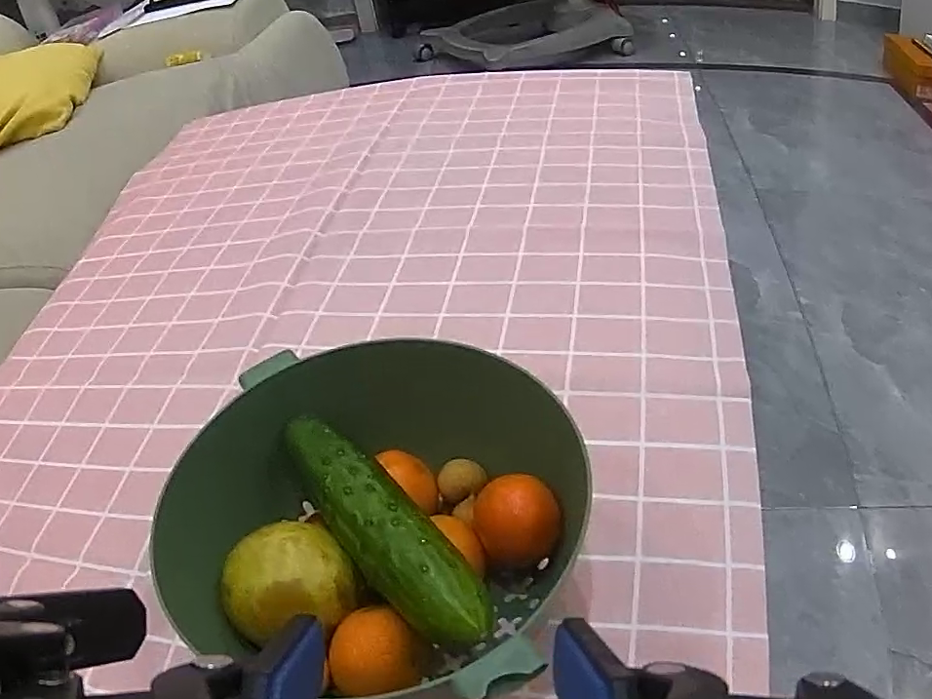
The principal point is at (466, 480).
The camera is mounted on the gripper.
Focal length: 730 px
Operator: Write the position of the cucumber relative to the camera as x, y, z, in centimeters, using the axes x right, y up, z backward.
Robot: (-1.6, -4.0, -29.6)
